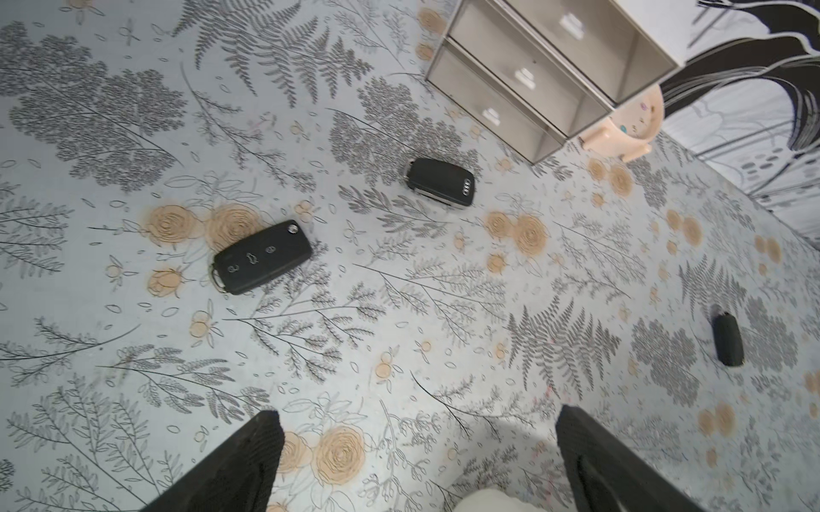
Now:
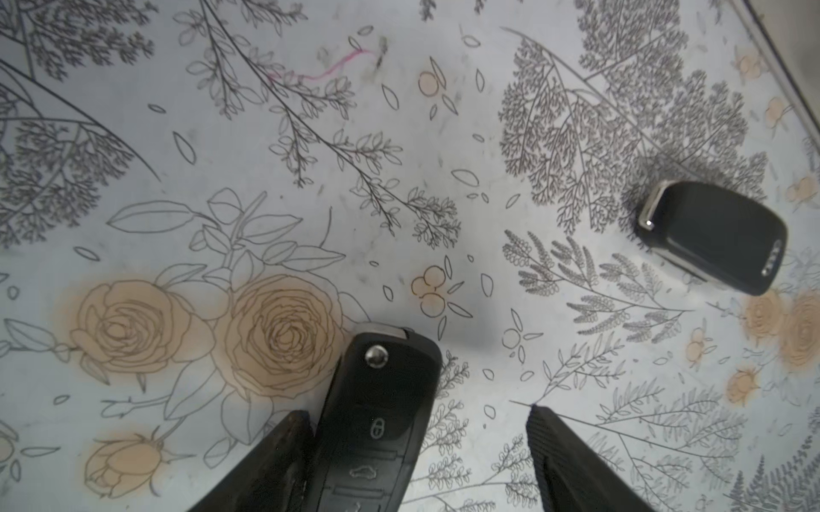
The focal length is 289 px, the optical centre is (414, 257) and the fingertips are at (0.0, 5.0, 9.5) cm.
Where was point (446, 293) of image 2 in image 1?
[312, 212]
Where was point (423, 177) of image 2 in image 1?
[296, 164]
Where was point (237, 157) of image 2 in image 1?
[215, 159]
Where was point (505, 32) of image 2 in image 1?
[327, 109]
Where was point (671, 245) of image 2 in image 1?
[415, 184]
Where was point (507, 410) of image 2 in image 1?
[351, 268]
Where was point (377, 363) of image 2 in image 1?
[293, 231]
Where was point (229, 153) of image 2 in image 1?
[212, 158]
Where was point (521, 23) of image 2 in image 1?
[334, 106]
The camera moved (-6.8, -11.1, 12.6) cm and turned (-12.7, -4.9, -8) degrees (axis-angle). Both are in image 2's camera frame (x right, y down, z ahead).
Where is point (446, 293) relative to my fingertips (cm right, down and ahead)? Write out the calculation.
Match in image 1: (312, 212)
Lens distortion: small
With the camera's turn undone = (312, 212) rotated by (12.7, 4.9, 8) degrees = (345, 132)
Shift in y = 132 − 293 = -161 px
Pixels from centre = 132 − 257 = -125 px
Depth = (focal length × move down − pixels from centre × move ahead) ÷ shift = (289 × (-11.1) − (-125) × 12.6) ÷ (-161) = (-3207.9 − (-1575)) ÷ (-161) = -1632.9 ÷ (-161) = 10.1 cm
Right of the camera = (x − centre x) × depth ÷ focal length = (446 − 414) × 10.1 ÷ 289 = 1.1 cm
Down from the camera = (y − centre y) × depth ÷ focal length = (293 − 257) × 10.1 ÷ 289 = 1.3 cm
From the fingertips = (right, down, depth) − fingertips = (1.1, 1.3, 10.1) − (0.0, 5.0, 9.5) = (1.1, -3.7, 0.6) cm
Would closing now pinch that exact spot? no
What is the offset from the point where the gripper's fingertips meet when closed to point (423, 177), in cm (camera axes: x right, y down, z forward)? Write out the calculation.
Match in image 1: (296, 164)
Lens distortion: small, but non-square pixels can throw off triangulation
Estimated depth ≈ 10.1 cm
Right of the camera ≈ 0.3 cm
Down from the camera ≈ -2.6 cm
From the fingertips = (right, down, depth) − fingertips = (0.3, -2.6, 10.1) − (0.0, 5.0, 9.5) = (0.3, -7.6, 0.6) cm
Would closing now pinch that exact spot? no
